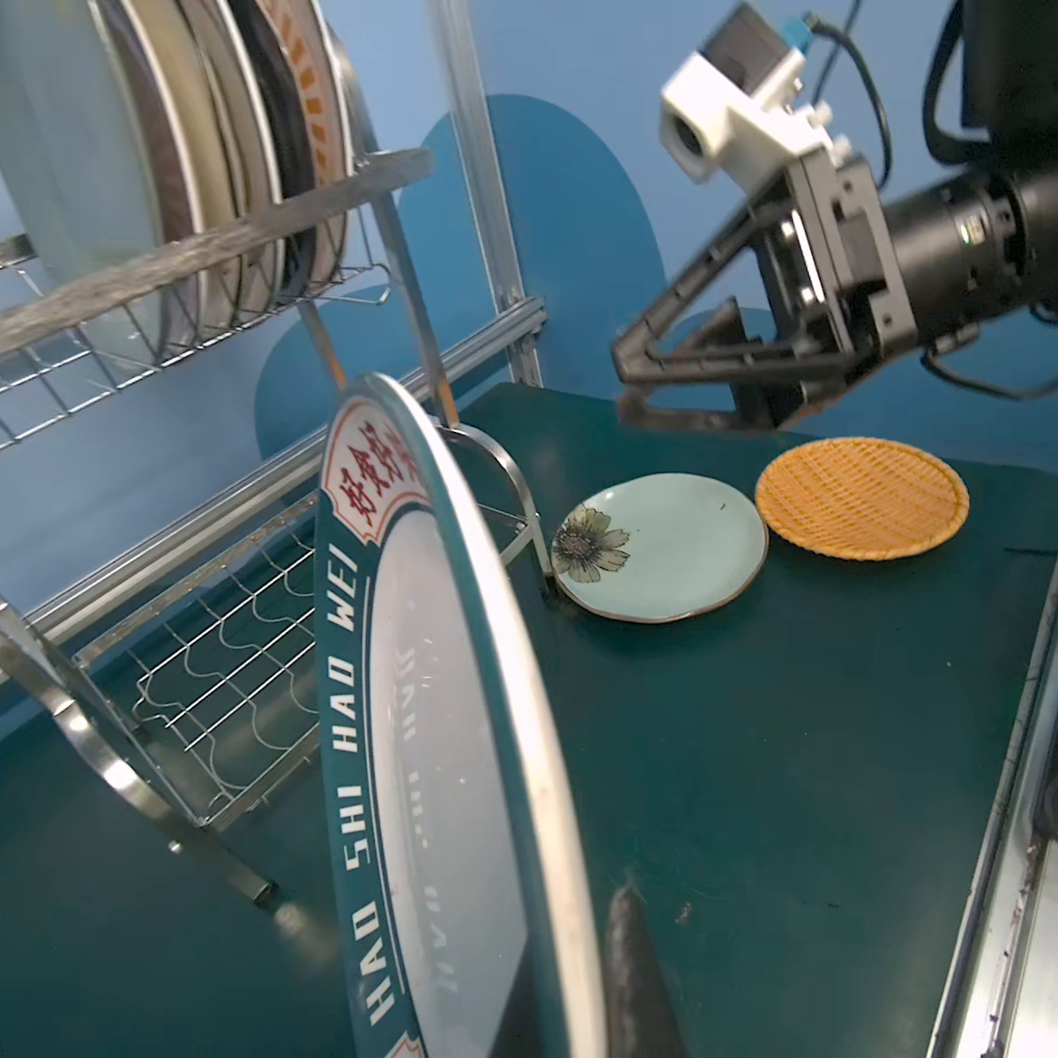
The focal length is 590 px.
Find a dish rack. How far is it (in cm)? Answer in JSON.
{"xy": [203, 733], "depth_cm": 48.1}
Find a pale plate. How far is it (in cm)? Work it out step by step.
Position in the image: (661, 545)
Edges: (557, 580), (759, 517)
Span in pixels = √((759 - 557)² + (580 - 517)²) = 212 px
Real span ≈ 19.8 cm
Distance from the camera = focal length · real span / span in pixels = 590 · 19.8 / 212 = 55.1 cm
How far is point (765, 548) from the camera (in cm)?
54.2
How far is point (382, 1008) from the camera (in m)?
0.187
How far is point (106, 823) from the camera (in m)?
0.437
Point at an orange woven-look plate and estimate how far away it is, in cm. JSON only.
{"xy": [855, 497], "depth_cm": 56.3}
